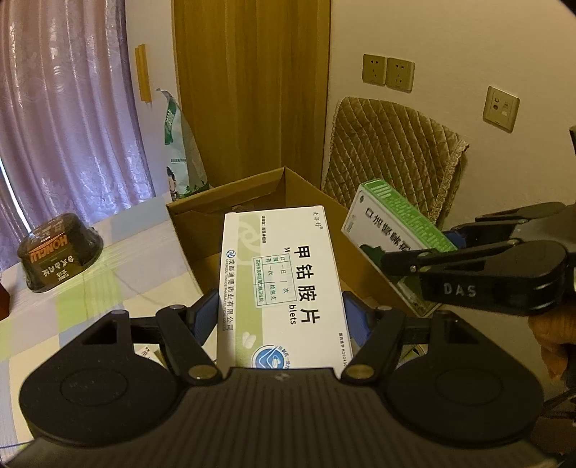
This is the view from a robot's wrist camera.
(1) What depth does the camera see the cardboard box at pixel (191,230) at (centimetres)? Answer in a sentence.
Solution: The cardboard box at pixel (191,230) has a depth from the camera of 41.7 cm.
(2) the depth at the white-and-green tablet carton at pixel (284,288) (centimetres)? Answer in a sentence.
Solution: From where the picture was taken, the white-and-green tablet carton at pixel (284,288) is about 14.6 cm away.
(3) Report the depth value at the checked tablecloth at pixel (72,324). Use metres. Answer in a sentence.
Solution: Measured from the camera, the checked tablecloth at pixel (72,324) is 0.333 m away.
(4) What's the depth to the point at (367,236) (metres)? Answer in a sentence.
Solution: In this image, the depth of the point at (367,236) is roughly 0.215 m.
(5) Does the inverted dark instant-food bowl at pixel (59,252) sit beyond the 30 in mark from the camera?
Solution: no
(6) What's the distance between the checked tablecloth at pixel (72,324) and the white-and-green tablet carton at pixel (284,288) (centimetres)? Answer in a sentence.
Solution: The real-world distance between the checked tablecloth at pixel (72,324) and the white-and-green tablet carton at pixel (284,288) is approximately 42.5 cm.
